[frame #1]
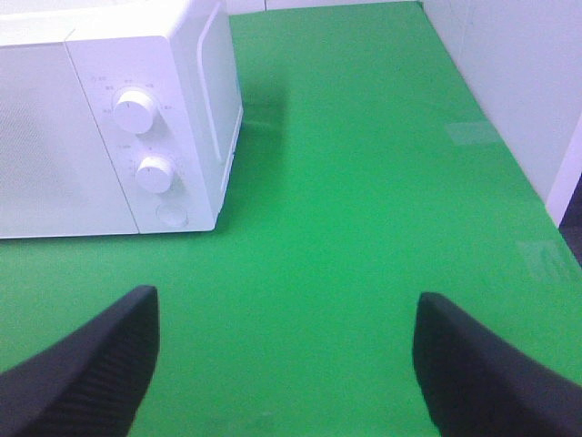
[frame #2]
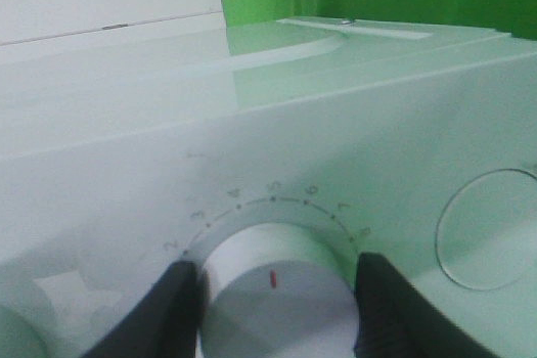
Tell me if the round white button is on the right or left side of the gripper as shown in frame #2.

right

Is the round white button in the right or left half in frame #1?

left

